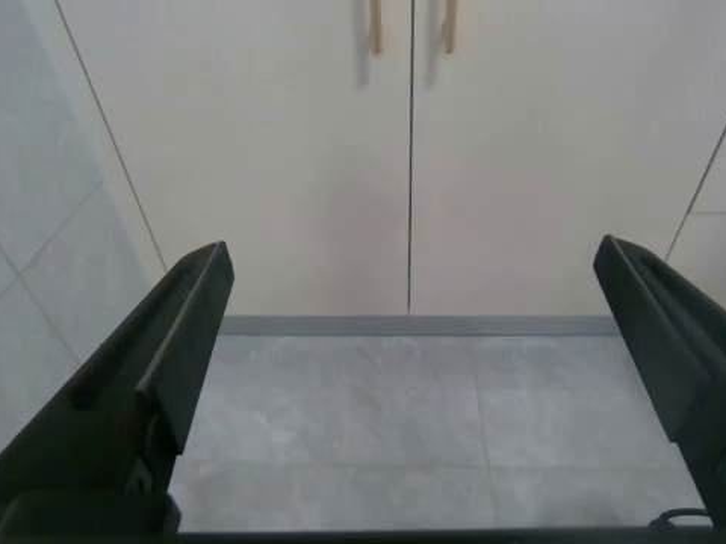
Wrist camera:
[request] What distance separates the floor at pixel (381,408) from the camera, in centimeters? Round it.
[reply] 83 centimeters
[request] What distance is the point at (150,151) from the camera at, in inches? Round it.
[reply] 25 inches
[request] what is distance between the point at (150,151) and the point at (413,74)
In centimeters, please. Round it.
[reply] 35 centimeters
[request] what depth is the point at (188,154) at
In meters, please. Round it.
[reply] 0.65 meters
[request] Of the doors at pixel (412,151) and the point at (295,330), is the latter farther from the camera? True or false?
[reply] true
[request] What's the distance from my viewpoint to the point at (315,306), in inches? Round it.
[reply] 33 inches
